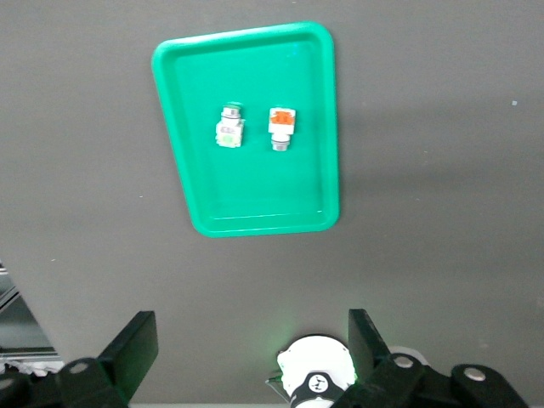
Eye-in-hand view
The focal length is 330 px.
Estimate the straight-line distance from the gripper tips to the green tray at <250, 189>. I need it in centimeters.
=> 44.6 centimetres.
